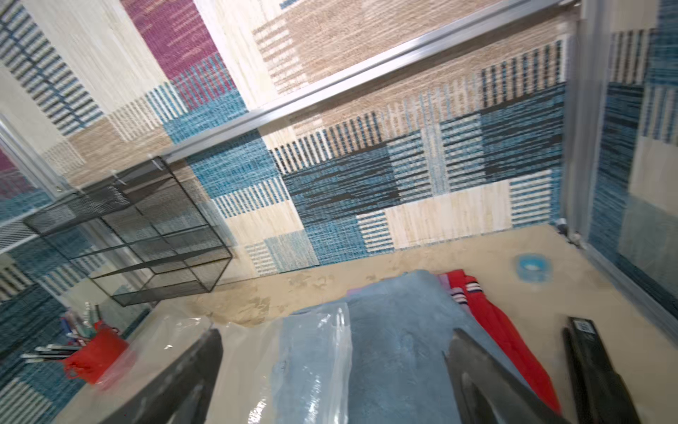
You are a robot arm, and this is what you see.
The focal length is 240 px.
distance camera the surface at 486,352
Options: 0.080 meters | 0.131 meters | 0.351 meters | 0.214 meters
0.080 meters
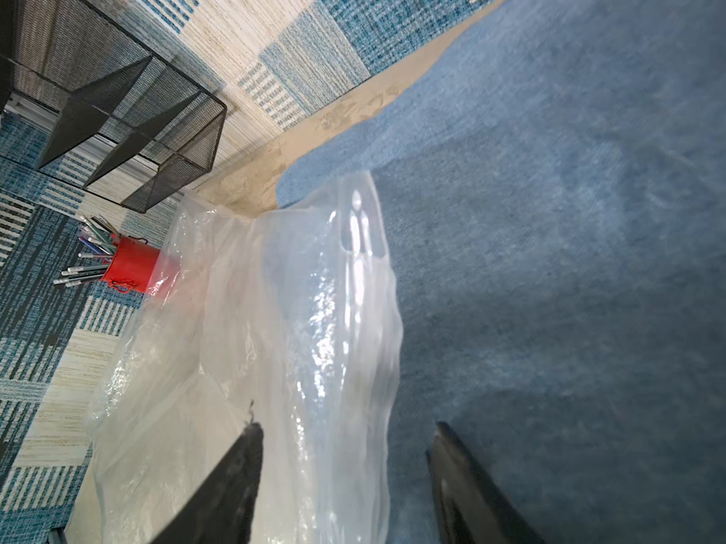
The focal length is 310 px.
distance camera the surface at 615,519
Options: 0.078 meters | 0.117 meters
0.078 meters
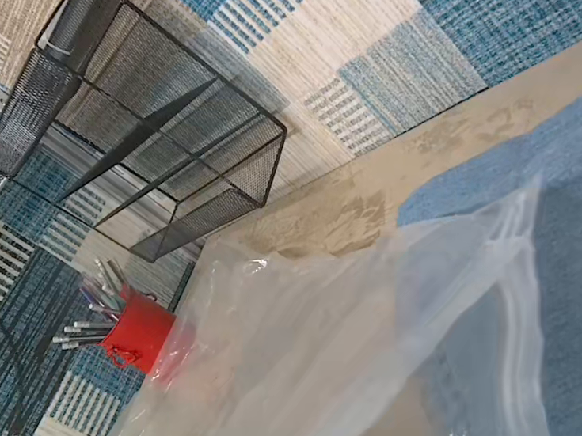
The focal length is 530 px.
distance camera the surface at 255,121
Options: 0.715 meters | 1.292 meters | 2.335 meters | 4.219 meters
0.715 meters
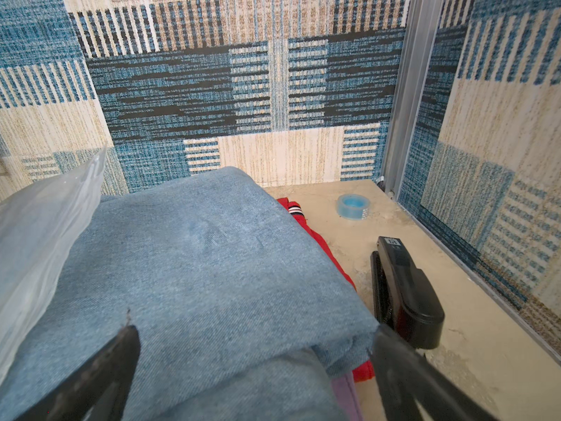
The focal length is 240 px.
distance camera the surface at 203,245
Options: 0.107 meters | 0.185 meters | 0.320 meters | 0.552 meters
0.185 meters
